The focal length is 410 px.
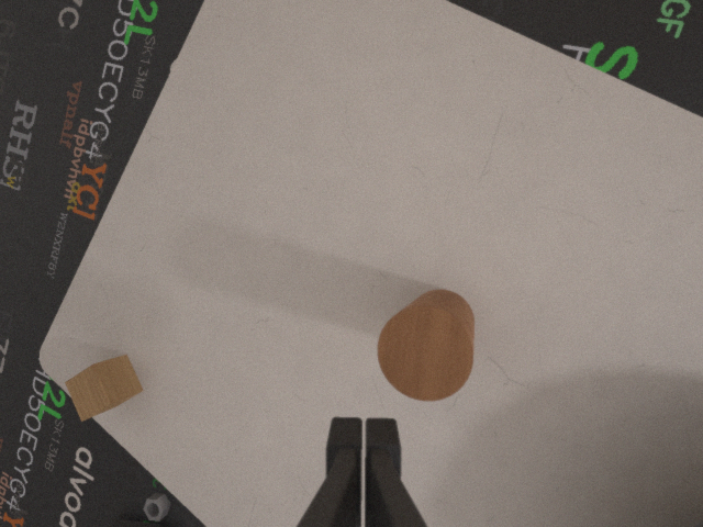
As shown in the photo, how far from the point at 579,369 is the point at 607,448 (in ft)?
0.12

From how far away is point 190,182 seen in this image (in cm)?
24.2

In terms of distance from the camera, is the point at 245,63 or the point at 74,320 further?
the point at 74,320

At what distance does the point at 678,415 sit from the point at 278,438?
0.19 metres

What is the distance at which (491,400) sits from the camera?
19.5cm

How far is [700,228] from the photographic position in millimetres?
169

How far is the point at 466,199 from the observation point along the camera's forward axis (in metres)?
0.20

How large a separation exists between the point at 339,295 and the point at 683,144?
165mm

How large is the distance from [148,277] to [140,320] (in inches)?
1.09

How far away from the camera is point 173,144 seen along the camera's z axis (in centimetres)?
24.5

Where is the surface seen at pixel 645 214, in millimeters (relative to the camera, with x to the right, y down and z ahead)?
(125, -21, 175)

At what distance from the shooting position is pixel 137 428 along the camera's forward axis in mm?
257

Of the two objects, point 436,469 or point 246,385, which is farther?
point 246,385

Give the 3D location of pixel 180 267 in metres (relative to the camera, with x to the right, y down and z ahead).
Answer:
(-0.102, 0.002, 0.245)

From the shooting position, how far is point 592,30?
0.18 m

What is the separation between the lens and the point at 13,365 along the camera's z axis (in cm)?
28.9

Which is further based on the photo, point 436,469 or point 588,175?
point 436,469
